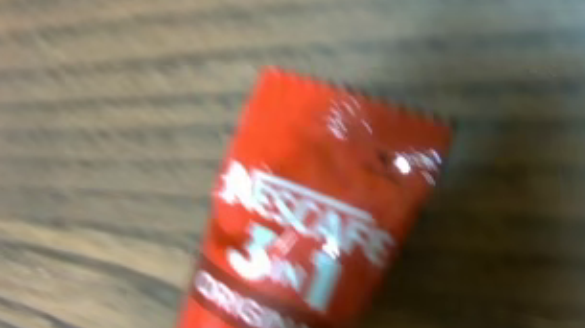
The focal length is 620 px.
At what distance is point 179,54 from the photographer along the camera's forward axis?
118 millimetres

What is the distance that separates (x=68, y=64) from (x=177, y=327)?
5.8 cm

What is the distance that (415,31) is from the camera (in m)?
0.102

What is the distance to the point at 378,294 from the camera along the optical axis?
0.105 m

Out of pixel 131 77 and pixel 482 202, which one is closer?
pixel 482 202

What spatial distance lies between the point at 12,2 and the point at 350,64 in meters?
0.075

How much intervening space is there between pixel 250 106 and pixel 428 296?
0.044 metres

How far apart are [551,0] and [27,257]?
11.2 centimetres

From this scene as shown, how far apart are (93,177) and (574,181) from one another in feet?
0.291

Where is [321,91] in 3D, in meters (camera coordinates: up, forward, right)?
(0.012, 0.103, 0.005)

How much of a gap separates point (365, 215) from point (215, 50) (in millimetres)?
42

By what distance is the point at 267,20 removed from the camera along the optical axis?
0.111m

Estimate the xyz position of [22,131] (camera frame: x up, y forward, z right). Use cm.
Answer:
(0.7, 13.1, -5.7)

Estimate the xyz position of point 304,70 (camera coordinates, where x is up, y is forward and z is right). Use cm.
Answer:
(1.6, 10.9, 0.2)

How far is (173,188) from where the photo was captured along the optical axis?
119 millimetres

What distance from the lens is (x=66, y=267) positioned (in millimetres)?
128

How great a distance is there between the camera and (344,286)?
9.8cm

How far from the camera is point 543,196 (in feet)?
0.314

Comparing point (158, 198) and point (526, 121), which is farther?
point (158, 198)

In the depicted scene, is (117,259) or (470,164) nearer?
(470,164)

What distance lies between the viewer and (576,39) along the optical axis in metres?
0.094
